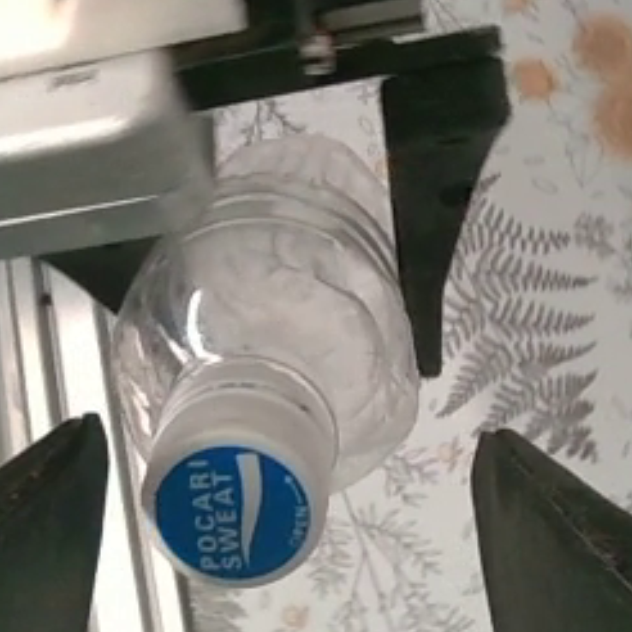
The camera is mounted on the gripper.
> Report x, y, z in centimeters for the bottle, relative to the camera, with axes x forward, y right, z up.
(18.7, -0.7, -0.6)
